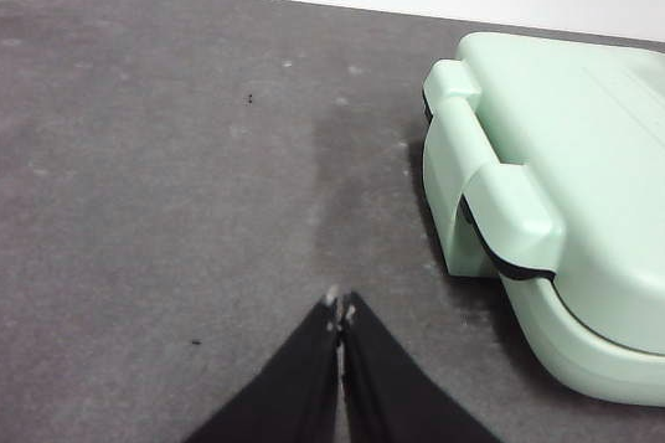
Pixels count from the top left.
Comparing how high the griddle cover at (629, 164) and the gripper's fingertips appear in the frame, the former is higher.
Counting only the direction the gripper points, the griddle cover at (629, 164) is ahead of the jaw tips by 13.6 centimeters.
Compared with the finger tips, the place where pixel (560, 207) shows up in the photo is higher.
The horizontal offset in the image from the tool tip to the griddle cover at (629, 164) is 12.9 centimeters to the right.
